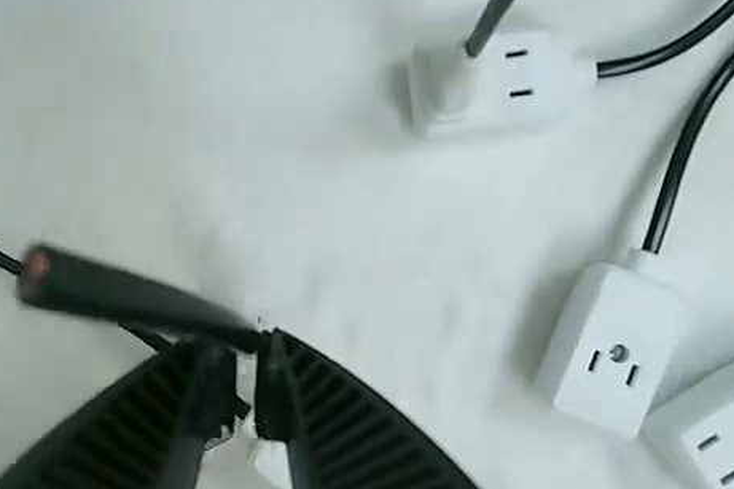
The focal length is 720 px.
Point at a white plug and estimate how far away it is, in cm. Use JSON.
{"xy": [623, 324], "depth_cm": 22.1}
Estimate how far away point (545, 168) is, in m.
0.239
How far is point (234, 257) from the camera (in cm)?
25.0
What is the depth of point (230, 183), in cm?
25.0
